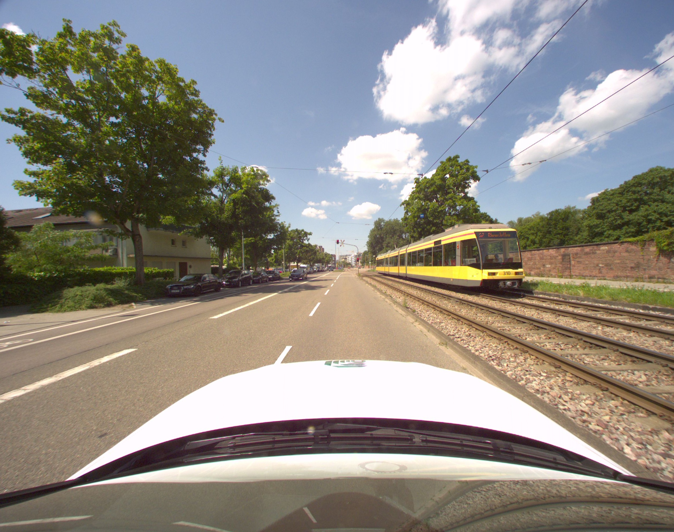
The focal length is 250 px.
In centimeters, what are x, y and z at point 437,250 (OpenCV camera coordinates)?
(596, -87, 1564)

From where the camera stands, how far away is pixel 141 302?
46.5 feet

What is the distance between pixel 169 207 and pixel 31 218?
27960mm

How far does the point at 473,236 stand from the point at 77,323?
51.1 feet

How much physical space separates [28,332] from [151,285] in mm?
9147

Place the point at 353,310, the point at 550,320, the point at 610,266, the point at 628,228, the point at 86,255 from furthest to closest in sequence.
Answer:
1. the point at 628,228
2. the point at 86,255
3. the point at 610,266
4. the point at 353,310
5. the point at 550,320

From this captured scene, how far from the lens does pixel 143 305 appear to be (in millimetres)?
12835

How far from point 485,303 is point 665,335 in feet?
16.6

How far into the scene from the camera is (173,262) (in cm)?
2957

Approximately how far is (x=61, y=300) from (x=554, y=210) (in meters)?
99.3

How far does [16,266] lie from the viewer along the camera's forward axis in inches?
561

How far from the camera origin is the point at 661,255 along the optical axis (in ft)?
37.7

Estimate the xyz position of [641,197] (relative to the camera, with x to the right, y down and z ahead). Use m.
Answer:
(54.99, -12.05, 46.20)

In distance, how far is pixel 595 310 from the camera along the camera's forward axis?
7.81 metres

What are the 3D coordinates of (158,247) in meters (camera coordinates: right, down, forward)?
(-20.03, -1.83, 27.56)

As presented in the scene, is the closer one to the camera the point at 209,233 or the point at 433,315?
the point at 433,315

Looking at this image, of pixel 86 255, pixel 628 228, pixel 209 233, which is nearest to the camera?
pixel 86 255

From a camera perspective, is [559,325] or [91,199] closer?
[559,325]

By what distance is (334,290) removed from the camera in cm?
1650

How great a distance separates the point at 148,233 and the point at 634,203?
7561cm

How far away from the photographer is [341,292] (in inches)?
598

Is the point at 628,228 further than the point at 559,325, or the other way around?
the point at 628,228

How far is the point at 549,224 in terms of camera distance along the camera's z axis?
75.0m
